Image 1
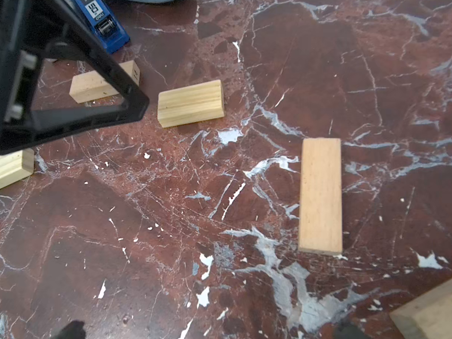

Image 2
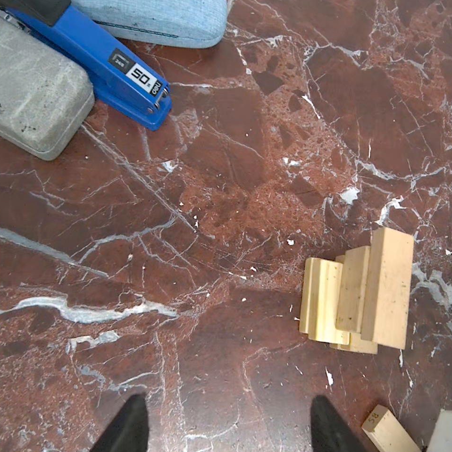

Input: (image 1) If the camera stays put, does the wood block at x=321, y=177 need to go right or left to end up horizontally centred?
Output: left
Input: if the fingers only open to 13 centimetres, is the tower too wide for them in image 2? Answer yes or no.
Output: No
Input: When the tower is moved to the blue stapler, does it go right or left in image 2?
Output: left
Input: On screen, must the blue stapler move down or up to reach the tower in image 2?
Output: down
